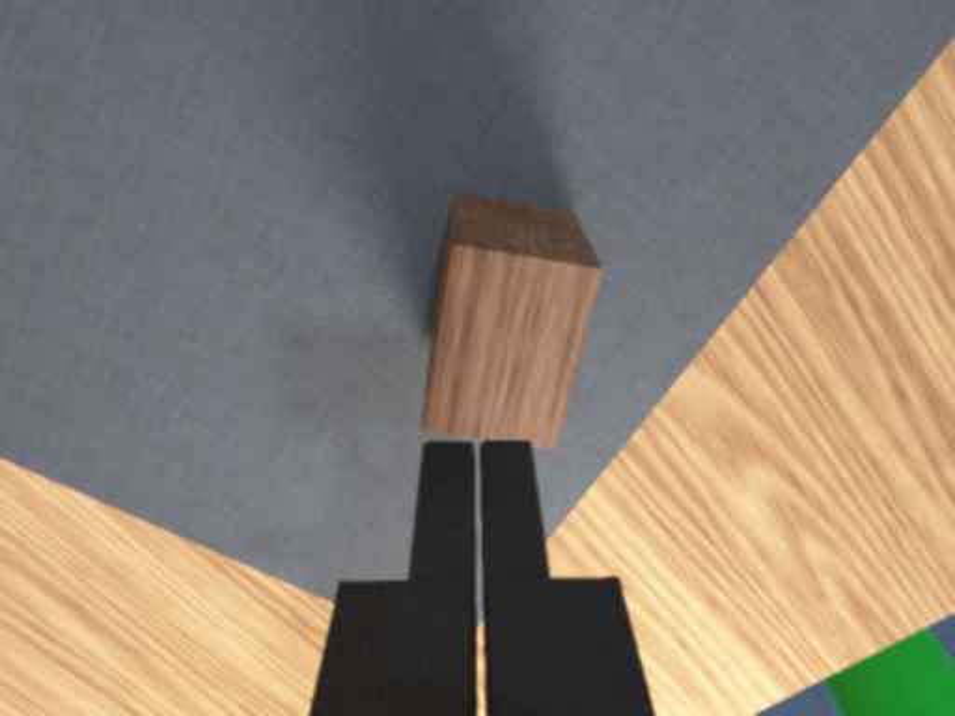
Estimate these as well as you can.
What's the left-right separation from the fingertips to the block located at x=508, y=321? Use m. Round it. right: 0.01 m
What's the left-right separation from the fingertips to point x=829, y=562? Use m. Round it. right: 0.17 m
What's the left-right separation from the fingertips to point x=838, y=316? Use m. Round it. right: 0.15 m
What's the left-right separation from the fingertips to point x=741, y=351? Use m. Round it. right: 0.11 m
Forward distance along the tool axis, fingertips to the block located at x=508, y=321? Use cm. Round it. 7 cm
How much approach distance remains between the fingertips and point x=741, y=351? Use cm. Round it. 14 cm
